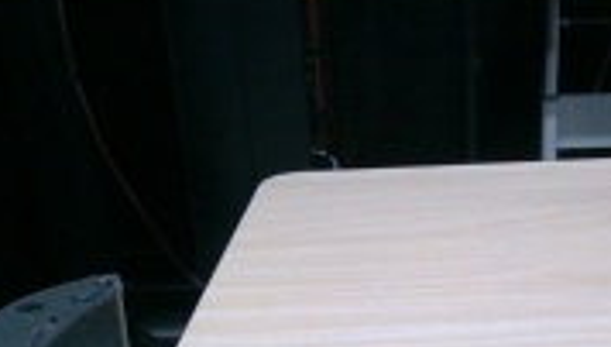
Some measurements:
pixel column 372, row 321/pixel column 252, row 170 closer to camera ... pixel column 372, row 321
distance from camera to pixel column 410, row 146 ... 172.6 cm
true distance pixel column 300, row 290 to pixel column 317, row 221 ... 8.5 cm
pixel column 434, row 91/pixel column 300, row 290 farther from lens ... pixel column 434, row 91
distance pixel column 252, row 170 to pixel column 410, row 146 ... 37.6 cm
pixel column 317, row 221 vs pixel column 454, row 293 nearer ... pixel column 454, row 293
